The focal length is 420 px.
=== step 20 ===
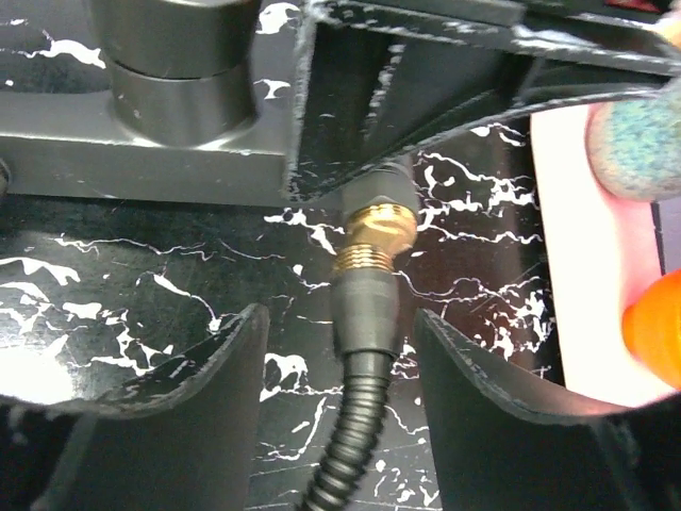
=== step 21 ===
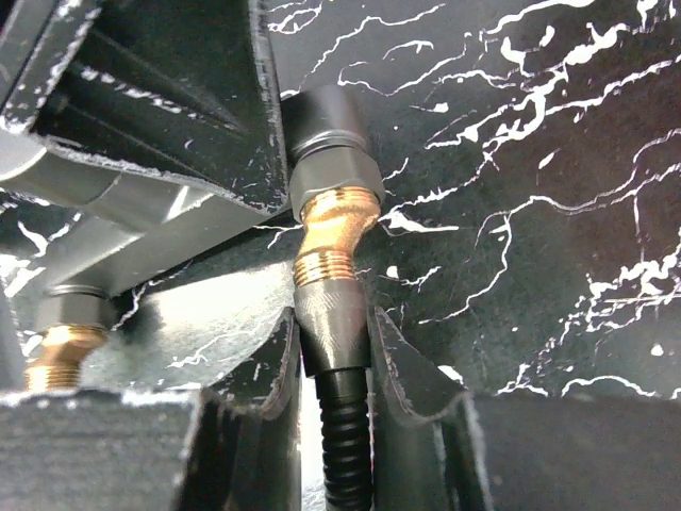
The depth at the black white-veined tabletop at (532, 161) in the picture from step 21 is 20.8 centimetres.
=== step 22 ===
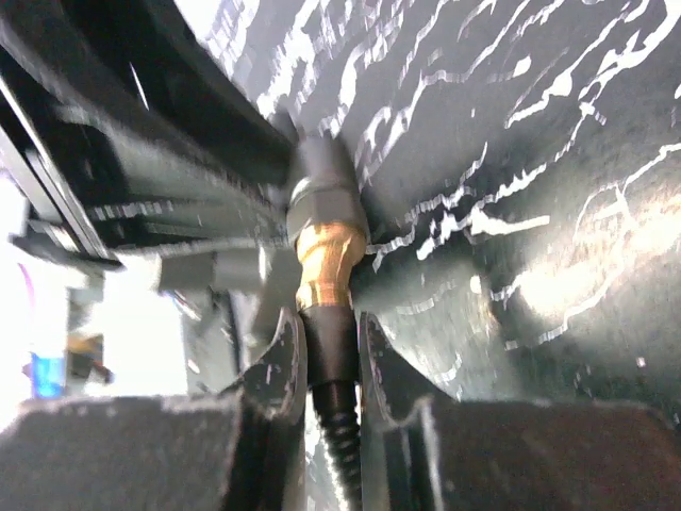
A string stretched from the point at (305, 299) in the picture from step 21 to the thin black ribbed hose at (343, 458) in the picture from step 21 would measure 4.3 centimetres.
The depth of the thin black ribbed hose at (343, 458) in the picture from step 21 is 10.9 centimetres.
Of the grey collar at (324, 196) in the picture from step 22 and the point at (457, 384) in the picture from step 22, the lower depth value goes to the grey collar at (324, 196) in the picture from step 22.
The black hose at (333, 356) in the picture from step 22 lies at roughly 11.8 centimetres from the camera.
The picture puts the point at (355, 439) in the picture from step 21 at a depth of 10.9 centimetres.
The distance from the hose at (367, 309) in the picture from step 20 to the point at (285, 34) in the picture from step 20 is 21.0 centimetres.
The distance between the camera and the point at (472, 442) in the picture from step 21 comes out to 3.1 centimetres.
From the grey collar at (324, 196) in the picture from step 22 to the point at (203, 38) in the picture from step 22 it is 49.6 centimetres.
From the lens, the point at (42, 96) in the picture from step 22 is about 12.7 centimetres away.
